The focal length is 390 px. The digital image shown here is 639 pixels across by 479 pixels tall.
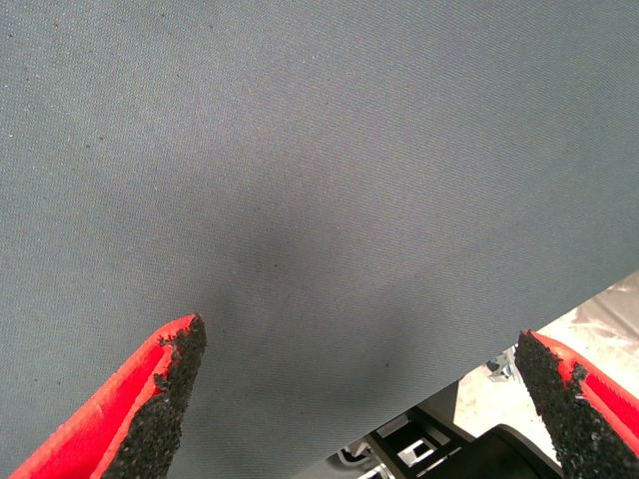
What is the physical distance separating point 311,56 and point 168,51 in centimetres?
5.1

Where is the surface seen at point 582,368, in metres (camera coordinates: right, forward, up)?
(0.052, 0.077, -0.025)

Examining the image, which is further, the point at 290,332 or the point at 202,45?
the point at 290,332

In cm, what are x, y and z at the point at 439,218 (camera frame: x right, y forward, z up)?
(5.1, 17.5, 1.1)

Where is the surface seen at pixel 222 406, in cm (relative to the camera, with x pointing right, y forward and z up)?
(-4.2, 15.5, -6.6)

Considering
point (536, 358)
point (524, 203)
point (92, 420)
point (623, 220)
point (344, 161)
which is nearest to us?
point (92, 420)

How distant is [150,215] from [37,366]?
0.213 feet

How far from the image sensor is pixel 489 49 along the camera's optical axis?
0.558 ft

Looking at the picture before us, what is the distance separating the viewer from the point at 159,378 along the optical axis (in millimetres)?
75

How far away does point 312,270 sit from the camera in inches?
6.26

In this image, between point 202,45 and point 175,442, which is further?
point 202,45

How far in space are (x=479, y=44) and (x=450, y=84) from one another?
0.074 feet

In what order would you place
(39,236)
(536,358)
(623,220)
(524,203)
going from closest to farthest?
(536,358) < (39,236) < (524,203) < (623,220)

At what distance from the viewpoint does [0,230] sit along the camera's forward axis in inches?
4.87

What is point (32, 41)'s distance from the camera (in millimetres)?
119

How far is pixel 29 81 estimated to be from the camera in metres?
0.120

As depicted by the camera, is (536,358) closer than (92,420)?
No

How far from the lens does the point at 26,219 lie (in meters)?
0.125

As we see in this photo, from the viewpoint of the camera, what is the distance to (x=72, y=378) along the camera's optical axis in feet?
0.448

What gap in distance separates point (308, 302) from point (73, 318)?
0.278ft

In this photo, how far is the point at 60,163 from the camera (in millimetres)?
126

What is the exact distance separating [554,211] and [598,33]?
88 mm

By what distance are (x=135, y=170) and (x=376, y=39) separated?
10.4 cm
